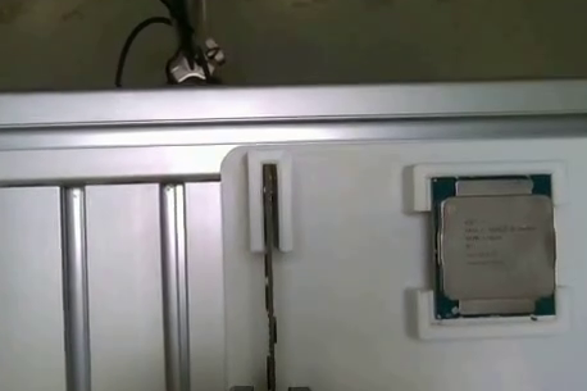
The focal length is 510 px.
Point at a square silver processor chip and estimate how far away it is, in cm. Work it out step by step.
Location: (496, 240)
Opposite edges: (495, 195), (498, 313)
Size in the image = √((498 - 495)² + (313 - 195)²) = 118 px
Real size ≈ 4.3 cm
Distance = focal length · real size / size in the image = 510 · 4.3 / 118 = 18.6 cm
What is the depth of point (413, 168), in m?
0.188
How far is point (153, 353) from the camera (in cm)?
20.0
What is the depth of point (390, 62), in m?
1.080
